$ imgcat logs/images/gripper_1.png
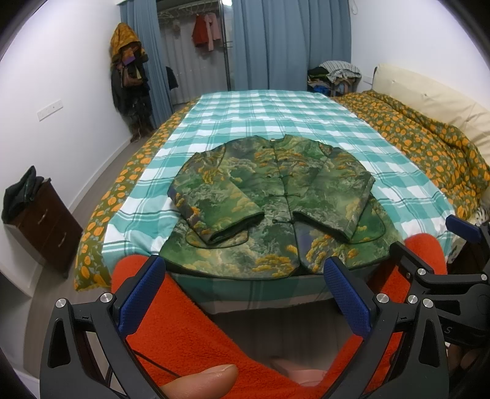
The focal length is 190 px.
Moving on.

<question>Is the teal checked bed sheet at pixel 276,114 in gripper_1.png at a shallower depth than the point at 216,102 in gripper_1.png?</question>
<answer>yep</answer>
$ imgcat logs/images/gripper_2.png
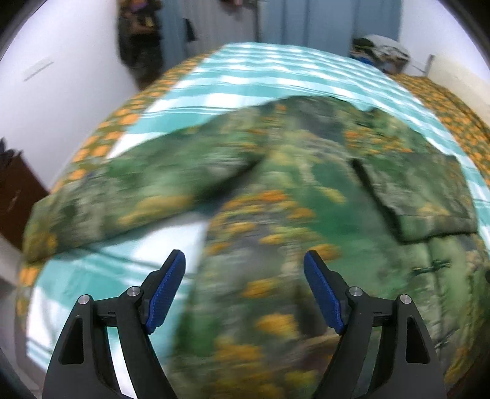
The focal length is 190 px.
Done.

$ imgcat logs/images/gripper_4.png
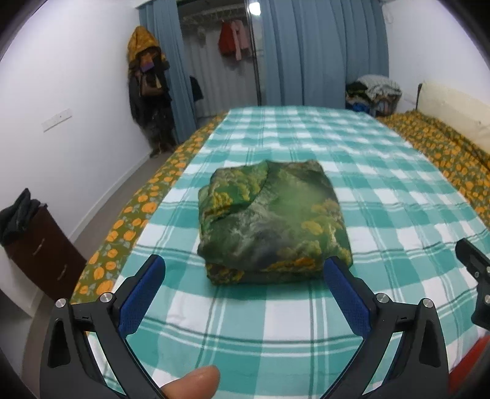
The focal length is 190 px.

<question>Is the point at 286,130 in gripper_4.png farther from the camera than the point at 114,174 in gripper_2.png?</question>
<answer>yep</answer>
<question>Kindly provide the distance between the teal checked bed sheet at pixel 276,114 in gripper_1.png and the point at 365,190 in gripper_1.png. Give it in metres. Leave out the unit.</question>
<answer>0.87</answer>
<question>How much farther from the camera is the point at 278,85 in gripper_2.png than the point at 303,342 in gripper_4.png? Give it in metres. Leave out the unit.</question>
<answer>0.26</answer>
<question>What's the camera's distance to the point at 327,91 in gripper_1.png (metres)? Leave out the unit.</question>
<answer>2.13</answer>
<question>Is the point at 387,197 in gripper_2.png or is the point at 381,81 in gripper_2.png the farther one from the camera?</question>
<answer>point at 381,81 in gripper_2.png</answer>
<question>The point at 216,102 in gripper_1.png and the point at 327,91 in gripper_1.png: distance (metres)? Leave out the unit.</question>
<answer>1.72</answer>
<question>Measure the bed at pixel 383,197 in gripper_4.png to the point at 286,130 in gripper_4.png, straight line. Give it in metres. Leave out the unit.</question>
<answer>0.78</answer>
